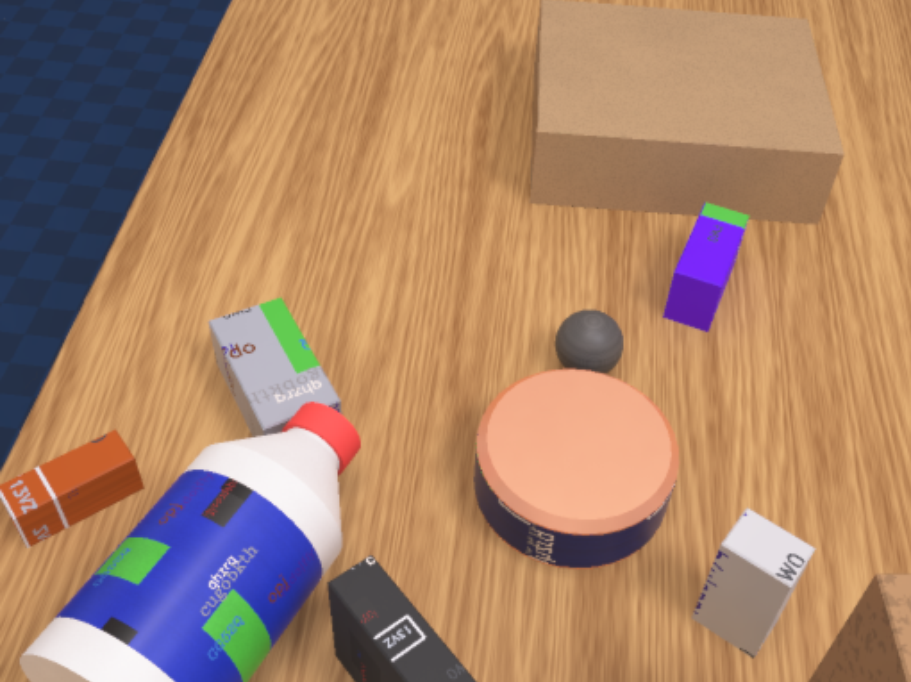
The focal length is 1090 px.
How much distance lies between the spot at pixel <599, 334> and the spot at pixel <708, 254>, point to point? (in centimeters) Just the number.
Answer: 7.8
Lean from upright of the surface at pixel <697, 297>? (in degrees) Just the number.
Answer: 0
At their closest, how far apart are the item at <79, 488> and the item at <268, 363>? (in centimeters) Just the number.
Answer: 5.0
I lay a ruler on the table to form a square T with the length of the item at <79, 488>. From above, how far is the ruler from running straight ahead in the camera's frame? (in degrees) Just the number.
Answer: 36
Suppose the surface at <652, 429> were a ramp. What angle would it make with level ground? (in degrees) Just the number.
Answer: 0
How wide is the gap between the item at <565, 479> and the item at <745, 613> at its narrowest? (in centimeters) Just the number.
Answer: 3.1
